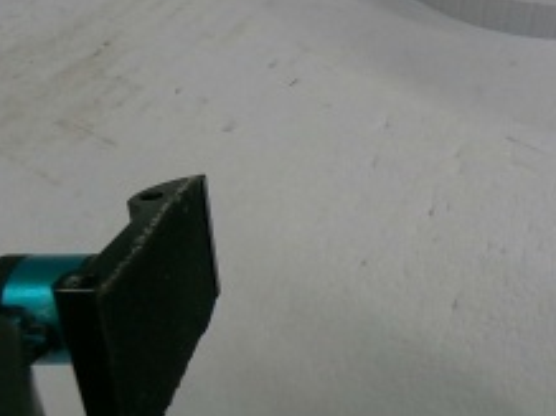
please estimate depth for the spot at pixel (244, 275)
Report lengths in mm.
161

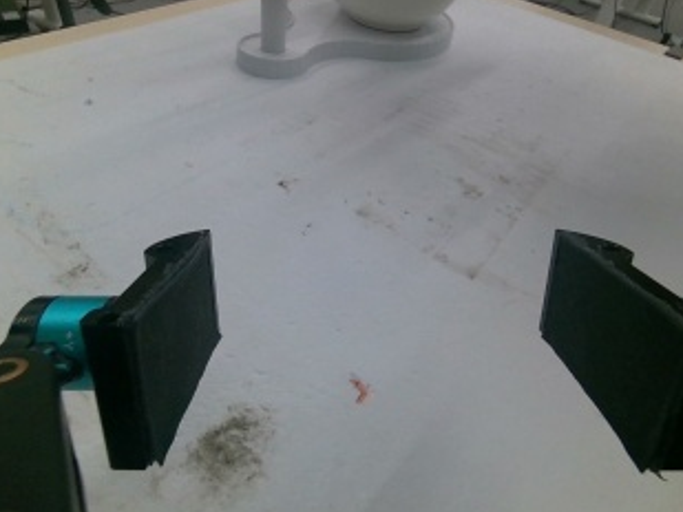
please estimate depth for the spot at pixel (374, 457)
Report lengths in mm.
176

